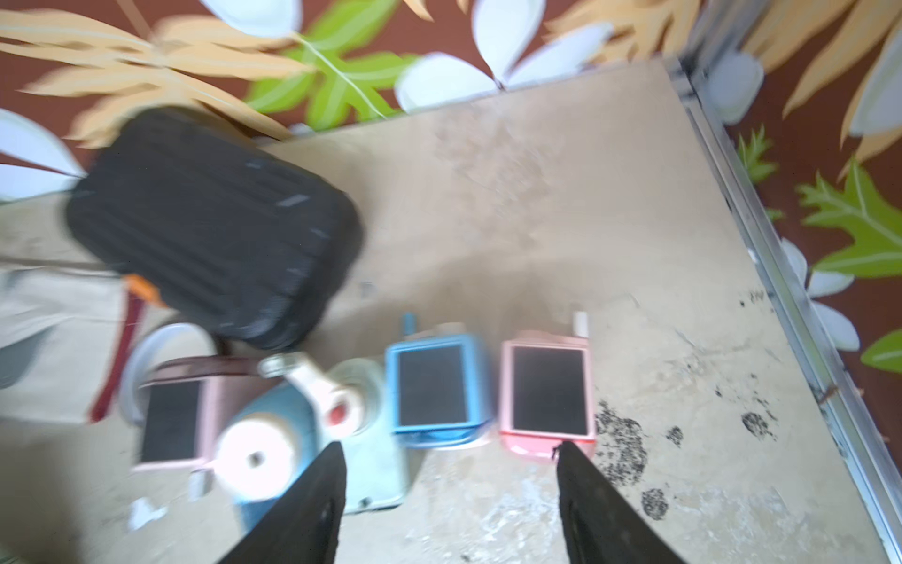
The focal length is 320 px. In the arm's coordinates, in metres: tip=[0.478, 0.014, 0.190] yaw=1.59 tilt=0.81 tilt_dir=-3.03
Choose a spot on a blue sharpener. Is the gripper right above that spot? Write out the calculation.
Blue sharpener: pixel (439, 390)
Going straight down, the gripper lands at: (465, 434)
Gap right in the picture ≈ -0.015 m
Gap up in the picture ≈ 0.021 m
Picture right, in the arm's axes = (cos(yaw), sin(yaw)) = (cos(1.59), sin(1.59)) = (-0.019, 1.000)
Picture up, in the arm's axes = (-sin(yaw), cos(yaw)) = (-1.000, -0.019)
Move = gap right * picture right + gap up * picture up = -0.015 * (-0.019, 1.000) + 0.021 * (-1.000, -0.019) = (-0.021, -0.015) m
Target = tip + move = (0.478, 0.014) + (-0.021, -0.015) = (0.457, -0.001) m
Length of the move = sqrt((-0.021)^2 + (-0.015)^2) = 0.026 m
Lined up (within 0.02 m)? 0.026 >= 0.02, so no
